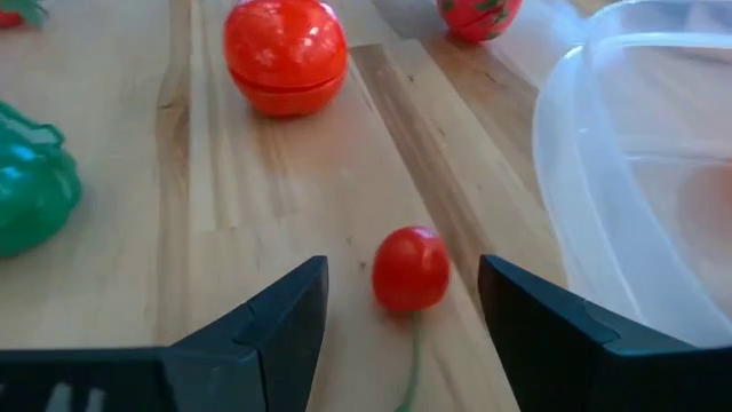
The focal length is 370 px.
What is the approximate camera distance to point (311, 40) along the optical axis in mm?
157

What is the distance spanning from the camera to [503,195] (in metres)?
0.151

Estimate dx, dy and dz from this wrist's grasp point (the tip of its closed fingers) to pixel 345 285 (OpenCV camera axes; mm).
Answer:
(-19, 7, 15)

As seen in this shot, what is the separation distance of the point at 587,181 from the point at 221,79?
0.187 meters

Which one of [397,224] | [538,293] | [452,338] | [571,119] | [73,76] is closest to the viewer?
[538,293]

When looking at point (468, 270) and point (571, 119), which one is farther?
point (571, 119)

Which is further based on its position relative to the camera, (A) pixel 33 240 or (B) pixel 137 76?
(B) pixel 137 76

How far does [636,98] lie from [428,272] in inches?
6.62

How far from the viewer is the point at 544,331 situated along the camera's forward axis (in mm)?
72

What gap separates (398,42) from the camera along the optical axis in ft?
0.746

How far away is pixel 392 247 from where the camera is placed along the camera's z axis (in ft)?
0.361

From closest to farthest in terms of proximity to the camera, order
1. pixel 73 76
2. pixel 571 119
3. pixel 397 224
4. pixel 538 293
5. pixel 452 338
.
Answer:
pixel 538 293 → pixel 452 338 → pixel 397 224 → pixel 571 119 → pixel 73 76

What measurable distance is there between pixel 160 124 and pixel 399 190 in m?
0.119

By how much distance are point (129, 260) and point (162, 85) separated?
0.363ft

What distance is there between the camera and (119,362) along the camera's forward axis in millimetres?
35

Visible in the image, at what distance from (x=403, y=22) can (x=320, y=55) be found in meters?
0.112

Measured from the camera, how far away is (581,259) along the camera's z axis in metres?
0.132

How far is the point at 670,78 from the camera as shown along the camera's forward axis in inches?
8.15

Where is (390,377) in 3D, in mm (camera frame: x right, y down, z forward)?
(5, 48, 106)

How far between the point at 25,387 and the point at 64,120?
189 millimetres

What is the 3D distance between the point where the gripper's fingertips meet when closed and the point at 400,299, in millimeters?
9

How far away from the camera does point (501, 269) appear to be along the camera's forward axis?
9.3 cm

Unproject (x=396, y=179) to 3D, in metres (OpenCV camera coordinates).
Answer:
(0.010, -0.012, 0.155)

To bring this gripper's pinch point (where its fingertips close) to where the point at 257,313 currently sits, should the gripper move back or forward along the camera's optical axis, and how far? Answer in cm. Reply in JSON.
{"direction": "back", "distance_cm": 3.9}

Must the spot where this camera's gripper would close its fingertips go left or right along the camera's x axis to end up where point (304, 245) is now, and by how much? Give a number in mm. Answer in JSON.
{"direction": "left", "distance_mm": 35}

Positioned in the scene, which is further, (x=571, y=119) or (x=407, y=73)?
(x=407, y=73)

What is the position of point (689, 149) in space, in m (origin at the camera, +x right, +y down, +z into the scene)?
(0.145, -0.027, 0.169)
